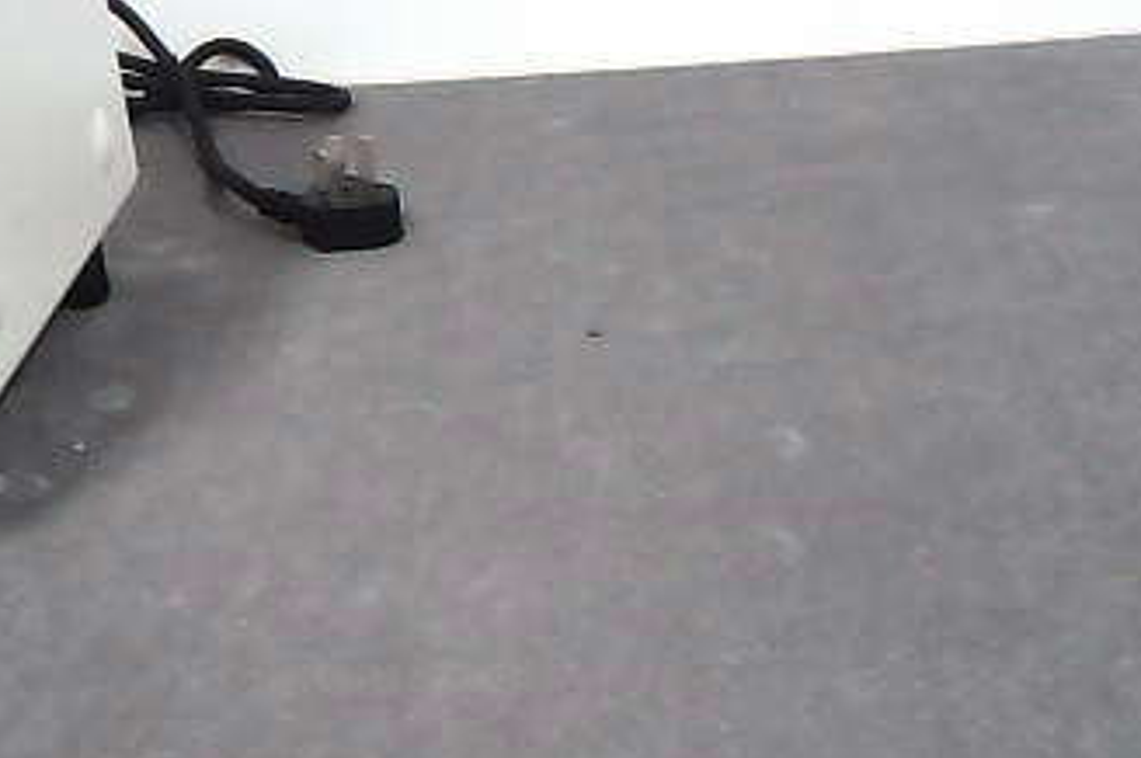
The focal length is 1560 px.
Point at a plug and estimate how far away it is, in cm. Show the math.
Position in the image: (353, 213)
Opposite edges: (304, 194), (398, 194)
Size in pixels = 398 - 304 = 94 px
Physical size ≈ 3.4 cm
Depth = focal length · physical size / size in pixels = 1560 · 3.4 / 94 = 56.4 cm
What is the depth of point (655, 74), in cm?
71.8
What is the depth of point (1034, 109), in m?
0.645
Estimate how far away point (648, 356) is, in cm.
47.7
